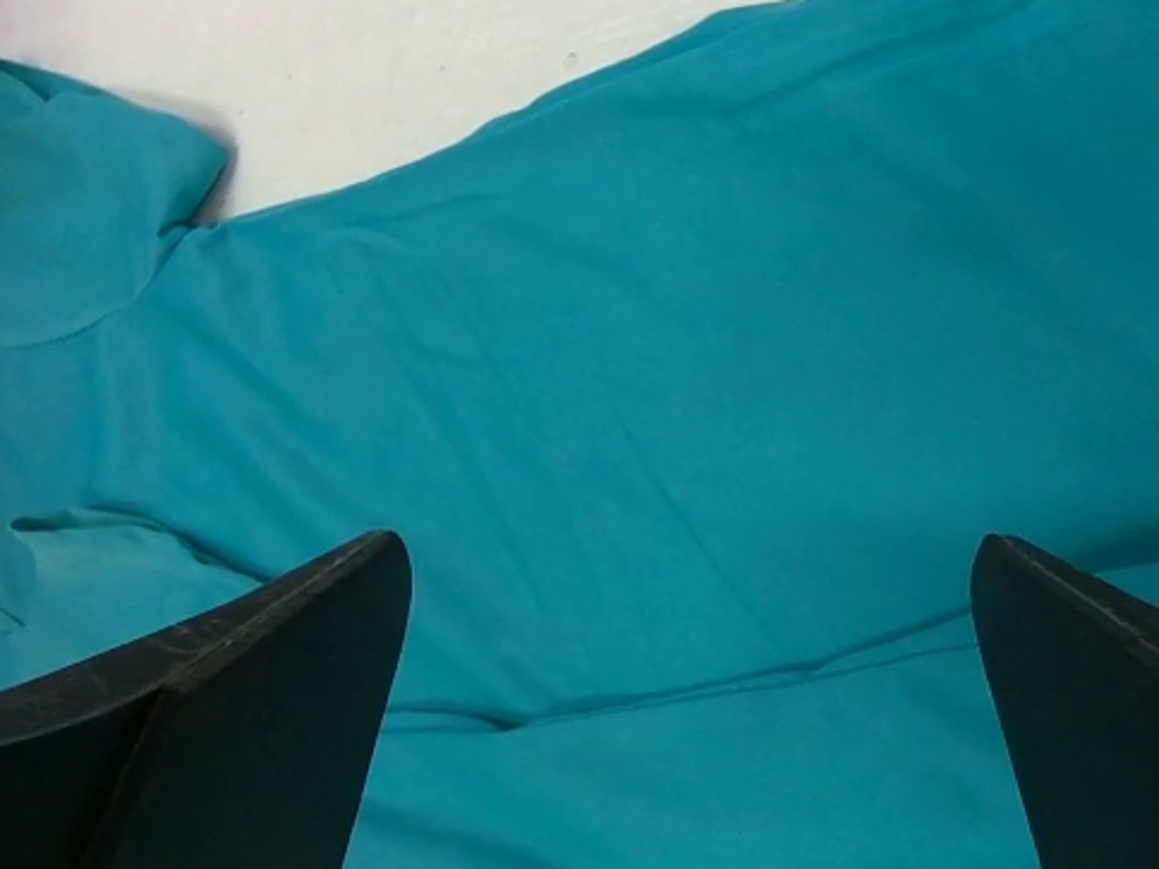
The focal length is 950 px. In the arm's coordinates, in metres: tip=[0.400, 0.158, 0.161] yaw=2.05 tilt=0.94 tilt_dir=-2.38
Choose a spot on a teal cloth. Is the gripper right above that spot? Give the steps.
Teal cloth: pixel (930, 254)
Going straight down, the gripper lands at: (854, 489)
Offset right in the image ≈ 0.023 m
Offset up in the image ≈ 0.072 m
Image right, in the arm's axes = (cos(yaw), sin(yaw)) = (cos(2.05), sin(2.05)) = (-0.461, 0.887)
Image up, in the arm's axes = (-sin(yaw), cos(yaw)) = (-0.887, -0.461)
Move = offset right × image right + offset up × image up = 0.023 × (-0.461, 0.887) + 0.072 × (-0.887, -0.461) = (-0.074, -0.013) m
Target = tip + move = (0.400, 0.158) + (-0.074, -0.013) = (0.326, 0.145) m
Distance to move = √((-0.074)² + (-0.013)²) = 0.075 m
Lined up (within 0.02 m)? 0.075 ≥ 0.02, so no
